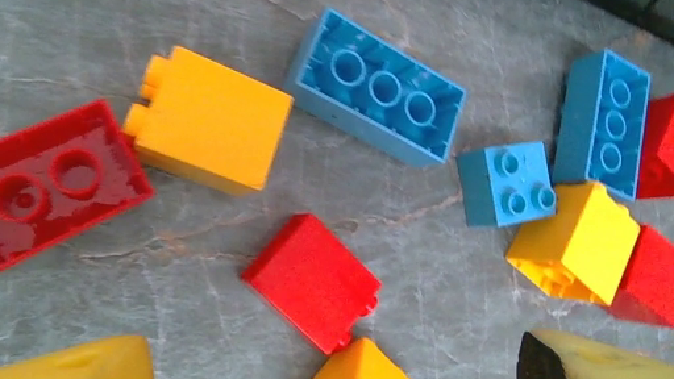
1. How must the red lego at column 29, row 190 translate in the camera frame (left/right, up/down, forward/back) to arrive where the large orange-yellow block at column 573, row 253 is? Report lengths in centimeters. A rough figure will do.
18 centimeters to the right, 3 centimeters down, 6 centimeters forward
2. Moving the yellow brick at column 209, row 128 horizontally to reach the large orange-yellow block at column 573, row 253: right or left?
right
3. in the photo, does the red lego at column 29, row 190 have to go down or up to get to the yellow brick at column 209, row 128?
up
